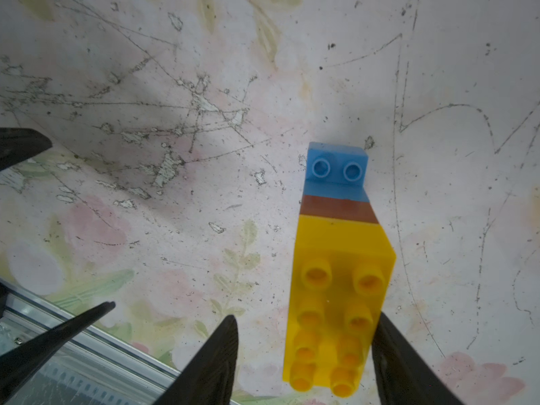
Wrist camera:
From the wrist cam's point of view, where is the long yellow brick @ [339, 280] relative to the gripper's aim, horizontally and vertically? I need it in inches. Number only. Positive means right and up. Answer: [0.5, 1.1]
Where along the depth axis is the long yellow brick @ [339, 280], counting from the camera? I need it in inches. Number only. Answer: 3.1
